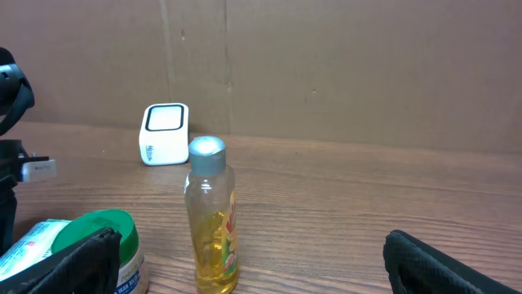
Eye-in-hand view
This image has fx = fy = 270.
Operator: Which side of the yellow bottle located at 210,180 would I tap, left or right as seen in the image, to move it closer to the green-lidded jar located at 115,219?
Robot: right
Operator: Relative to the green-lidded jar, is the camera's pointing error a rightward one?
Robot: yes
